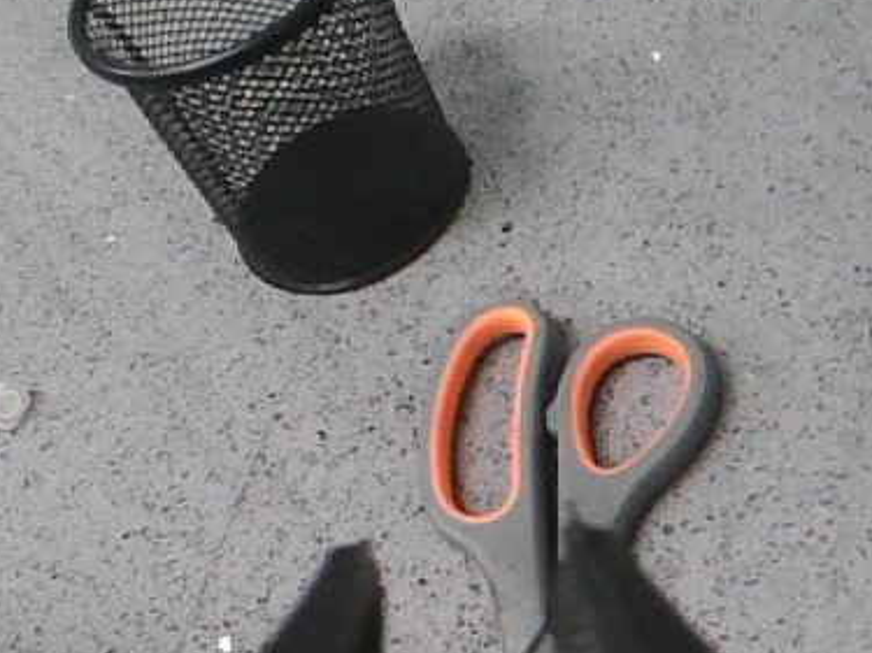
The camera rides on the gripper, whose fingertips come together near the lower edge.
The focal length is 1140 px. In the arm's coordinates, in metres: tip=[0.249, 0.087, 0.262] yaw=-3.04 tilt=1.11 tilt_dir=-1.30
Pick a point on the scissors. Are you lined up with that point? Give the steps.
Scissors: at (508, 540)
Where the gripper would land, going straight down: below the picture
Offset right in the picture ≈ -0.036 m
Offset up in the picture ≈ 0.086 m
Picture right, in the arm's axes = (cos(yaw), sin(yaw)) = (cos(-3.04), sin(-3.04)) = (-0.995, -0.101)
Picture up, in the arm's axes = (-sin(yaw), cos(yaw)) = (0.101, -0.995)
Move = offset right × picture right + offset up × picture up = -0.036 × (-0.995, -0.101) + 0.086 × (0.101, -0.995) = (0.045, -0.082) m
Goal = tip + move = (0.249, 0.087) + (0.045, -0.082) = (0.294, 0.005) m
Length of the move = √(0.045² + (-0.082)²) = 0.094 m
Lined up (within 0.02 m)? 0.094 ≥ 0.02, so no
